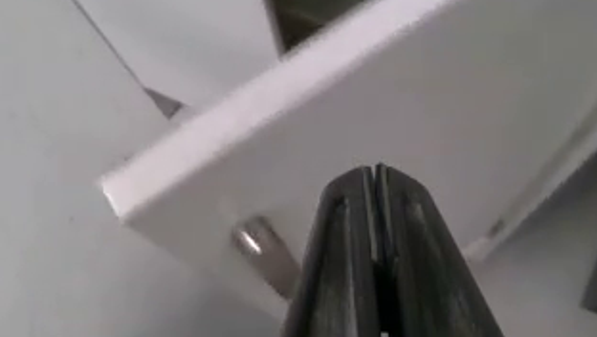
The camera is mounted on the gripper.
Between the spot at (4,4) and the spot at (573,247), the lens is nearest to the spot at (573,247).
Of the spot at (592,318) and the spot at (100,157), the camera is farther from the spot at (100,157).
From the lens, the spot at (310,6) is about 28.3in away.
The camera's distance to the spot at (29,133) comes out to 45.7in.
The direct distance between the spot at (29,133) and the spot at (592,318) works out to 40.0in.
